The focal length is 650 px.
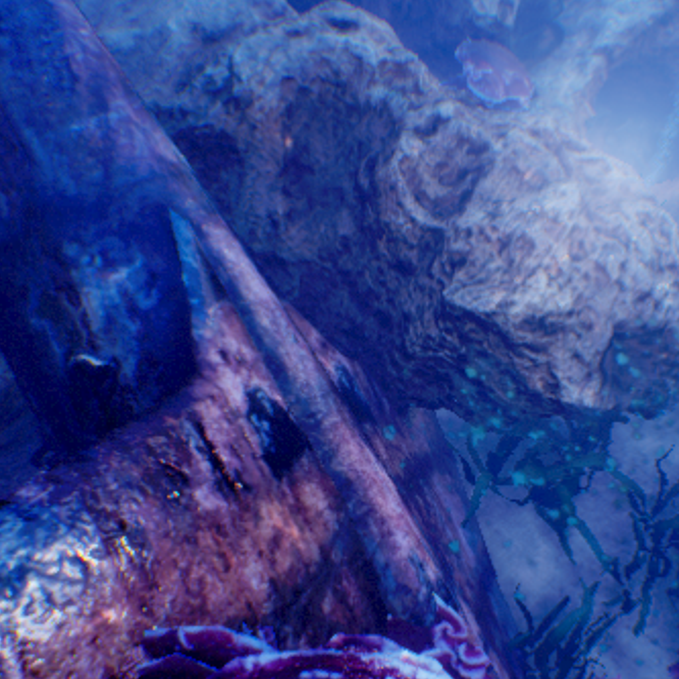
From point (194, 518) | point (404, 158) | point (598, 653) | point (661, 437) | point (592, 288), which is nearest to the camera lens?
point (194, 518)

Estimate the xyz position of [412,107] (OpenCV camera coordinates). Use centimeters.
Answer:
(49, -140, 433)

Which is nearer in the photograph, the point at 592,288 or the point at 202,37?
the point at 592,288

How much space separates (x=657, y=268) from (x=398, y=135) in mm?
1720

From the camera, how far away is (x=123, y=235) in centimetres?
342

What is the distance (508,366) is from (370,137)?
1.70m

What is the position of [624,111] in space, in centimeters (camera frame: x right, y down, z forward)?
(363, -281, 842)

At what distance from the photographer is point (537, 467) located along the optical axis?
4819mm

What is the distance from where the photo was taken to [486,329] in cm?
371

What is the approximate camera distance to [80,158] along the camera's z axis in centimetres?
353

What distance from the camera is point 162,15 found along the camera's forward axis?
5.41 meters

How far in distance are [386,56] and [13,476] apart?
3888mm

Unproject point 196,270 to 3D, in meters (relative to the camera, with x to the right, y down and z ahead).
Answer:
(-0.66, -0.30, 3.35)

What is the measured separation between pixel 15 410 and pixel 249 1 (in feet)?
11.3

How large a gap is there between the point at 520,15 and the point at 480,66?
1384 millimetres

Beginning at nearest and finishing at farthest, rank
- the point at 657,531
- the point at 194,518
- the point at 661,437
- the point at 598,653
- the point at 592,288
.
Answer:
the point at 194,518
the point at 592,288
the point at 598,653
the point at 657,531
the point at 661,437

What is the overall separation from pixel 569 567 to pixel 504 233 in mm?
3198

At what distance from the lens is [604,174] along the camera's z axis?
14.4 feet

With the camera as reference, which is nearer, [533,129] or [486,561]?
[533,129]

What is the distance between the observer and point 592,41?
6981 mm

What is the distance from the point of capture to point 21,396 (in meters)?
4.46

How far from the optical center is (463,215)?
12.9 ft

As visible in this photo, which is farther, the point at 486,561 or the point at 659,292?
the point at 486,561
